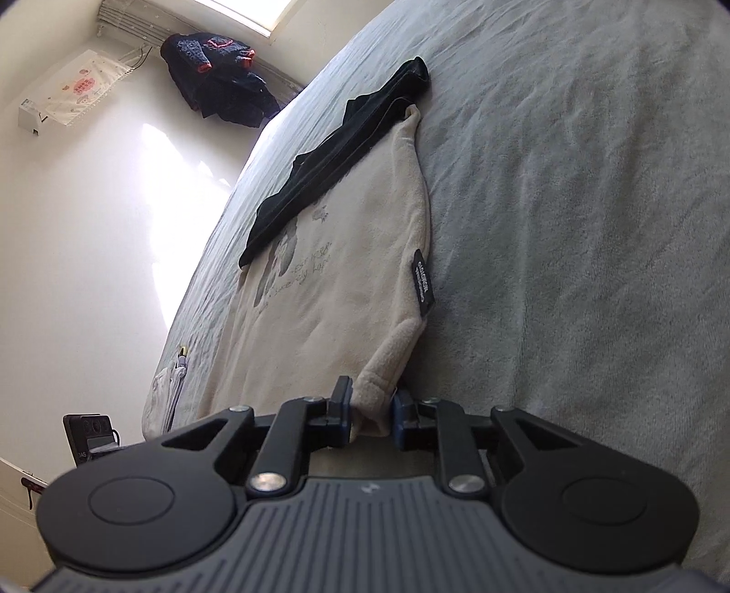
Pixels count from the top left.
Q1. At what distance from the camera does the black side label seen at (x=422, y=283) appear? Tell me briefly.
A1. Maybe 6.9 inches.

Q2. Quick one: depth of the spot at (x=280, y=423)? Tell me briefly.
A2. The spot at (x=280, y=423) sits about 3.3 inches away.

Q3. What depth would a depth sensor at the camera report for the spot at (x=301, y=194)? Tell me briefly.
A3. Around 17.0 inches.

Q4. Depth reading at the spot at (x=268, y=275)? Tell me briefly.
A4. Depth: 16.9 inches.

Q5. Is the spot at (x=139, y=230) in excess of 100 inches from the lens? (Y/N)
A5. N

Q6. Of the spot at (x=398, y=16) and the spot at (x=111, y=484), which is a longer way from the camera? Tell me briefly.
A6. It's the spot at (x=398, y=16).

